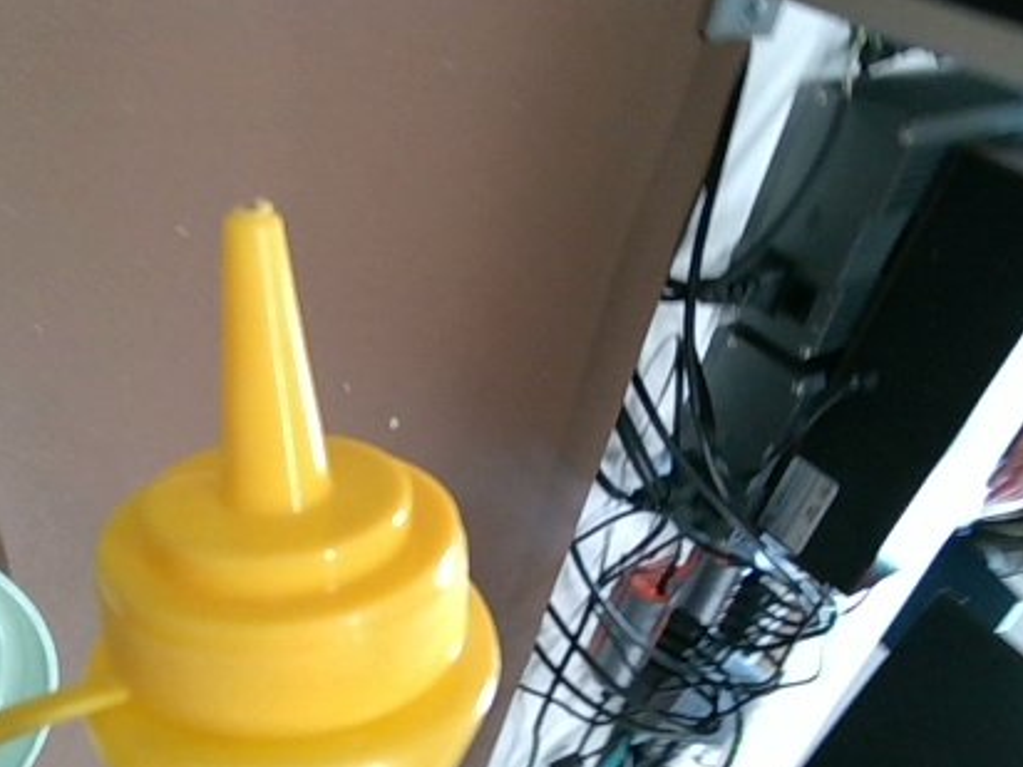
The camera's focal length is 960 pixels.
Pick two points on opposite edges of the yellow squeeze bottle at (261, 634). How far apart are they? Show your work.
Real size ~ 4.4 cm
Edges: (99, 570), (478, 720)
Size in pixels = sqrt((478 - 99)**2 + (720 - 570)**2) = 408 px
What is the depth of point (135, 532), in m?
0.100
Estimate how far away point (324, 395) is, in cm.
37.1
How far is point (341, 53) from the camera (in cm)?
28.7
